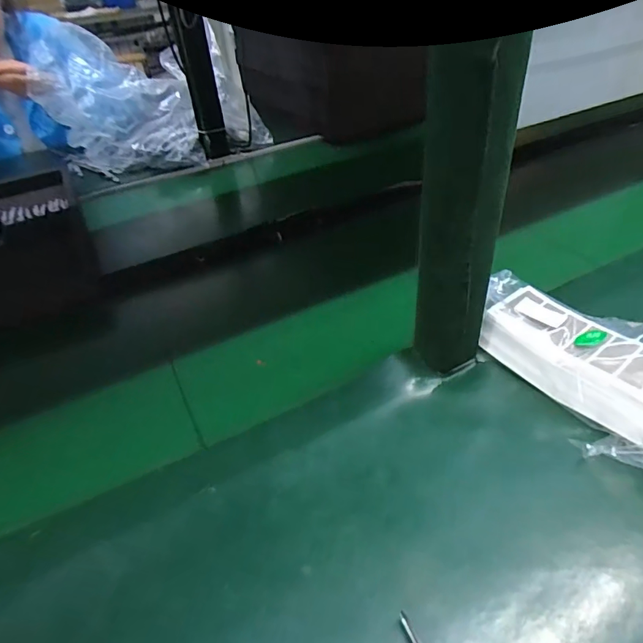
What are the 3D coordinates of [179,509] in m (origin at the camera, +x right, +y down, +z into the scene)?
(-0.109, 0.145, 0.361)

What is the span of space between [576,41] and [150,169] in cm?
73.7

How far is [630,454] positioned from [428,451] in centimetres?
15.0

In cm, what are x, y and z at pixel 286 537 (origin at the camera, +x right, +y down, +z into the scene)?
(-2.5, 15.8, 34.2)

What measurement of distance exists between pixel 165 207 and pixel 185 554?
0.75 metres

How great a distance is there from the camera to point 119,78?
916mm

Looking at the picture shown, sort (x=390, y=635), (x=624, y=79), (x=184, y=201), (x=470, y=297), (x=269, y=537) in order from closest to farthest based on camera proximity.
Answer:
1. (x=390, y=635)
2. (x=269, y=537)
3. (x=470, y=297)
4. (x=624, y=79)
5. (x=184, y=201)

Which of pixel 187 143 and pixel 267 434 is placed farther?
pixel 187 143

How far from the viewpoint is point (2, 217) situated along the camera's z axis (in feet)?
2.35

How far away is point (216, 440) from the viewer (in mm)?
406

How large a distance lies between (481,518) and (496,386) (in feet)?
0.41

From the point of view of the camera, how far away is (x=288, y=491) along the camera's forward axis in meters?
0.37

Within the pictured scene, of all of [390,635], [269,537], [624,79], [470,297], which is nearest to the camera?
[390,635]

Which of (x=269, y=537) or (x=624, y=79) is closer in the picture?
(x=269, y=537)

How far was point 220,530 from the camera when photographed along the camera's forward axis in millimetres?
349

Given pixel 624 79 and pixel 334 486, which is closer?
pixel 334 486

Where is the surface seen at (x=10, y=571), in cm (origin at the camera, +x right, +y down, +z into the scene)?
(-22.1, 17.7, 33.4)

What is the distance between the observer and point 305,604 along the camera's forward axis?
30.8 centimetres

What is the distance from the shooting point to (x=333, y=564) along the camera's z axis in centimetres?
32.5

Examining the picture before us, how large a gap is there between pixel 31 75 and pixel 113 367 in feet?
1.58

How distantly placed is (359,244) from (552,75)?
15.32 inches

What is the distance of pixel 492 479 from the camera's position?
36.7 cm

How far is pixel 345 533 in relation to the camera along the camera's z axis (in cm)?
33.8
